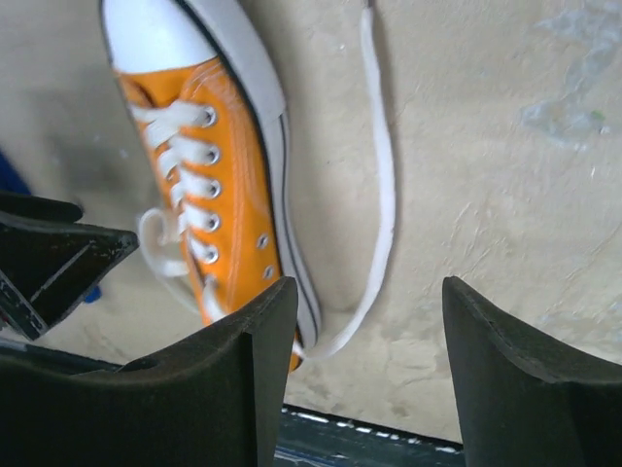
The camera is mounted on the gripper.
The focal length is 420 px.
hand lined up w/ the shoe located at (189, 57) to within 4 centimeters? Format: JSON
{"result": false}
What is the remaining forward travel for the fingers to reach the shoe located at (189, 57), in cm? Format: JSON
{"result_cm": 9.0}
